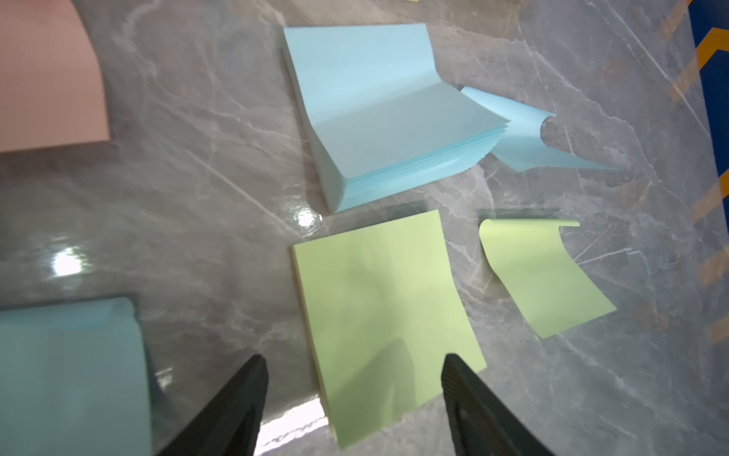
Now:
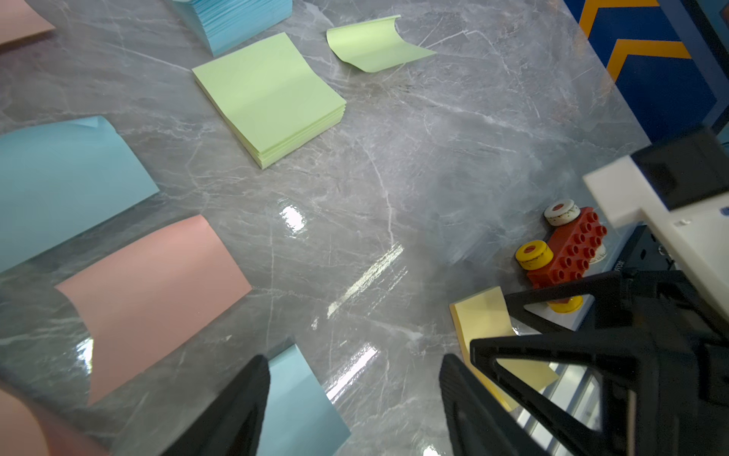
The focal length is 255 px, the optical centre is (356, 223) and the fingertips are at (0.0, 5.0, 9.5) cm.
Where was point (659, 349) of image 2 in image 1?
out of view
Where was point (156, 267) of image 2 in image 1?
out of view
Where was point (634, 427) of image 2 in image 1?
out of view
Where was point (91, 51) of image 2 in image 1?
[157, 159]
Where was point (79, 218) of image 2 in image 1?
out of view
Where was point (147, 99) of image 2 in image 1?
[208, 263]
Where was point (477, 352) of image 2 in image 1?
out of view
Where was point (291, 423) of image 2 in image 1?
out of view
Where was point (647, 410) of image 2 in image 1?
out of view
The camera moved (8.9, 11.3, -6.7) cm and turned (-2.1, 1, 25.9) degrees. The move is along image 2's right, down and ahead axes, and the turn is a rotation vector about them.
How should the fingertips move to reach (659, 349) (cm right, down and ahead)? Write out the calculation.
In image 1: out of view, so can't triangulate
Depth ~ 10.0 cm
Right of the camera ~ 11.9 cm
Down from the camera ~ 4.6 cm
Offset = (right, down, depth) - fingertips = (11.9, 4.6, 10.0) - (0.0, 5.0, 9.5) = (11.9, -0.4, 0.5) cm
Is that point where the fingertips would close? no
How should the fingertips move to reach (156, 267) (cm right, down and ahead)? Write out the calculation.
In image 1: out of view, so can't triangulate
Depth ~ 14.8 cm
Right of the camera ~ -11.6 cm
Down from the camera ~ 2.4 cm
Offset = (right, down, depth) - fingertips = (-11.6, 2.4, 14.8) - (0.0, 5.0, 9.5) = (-11.6, -2.6, 5.3) cm
Is that point where the fingertips would close? no
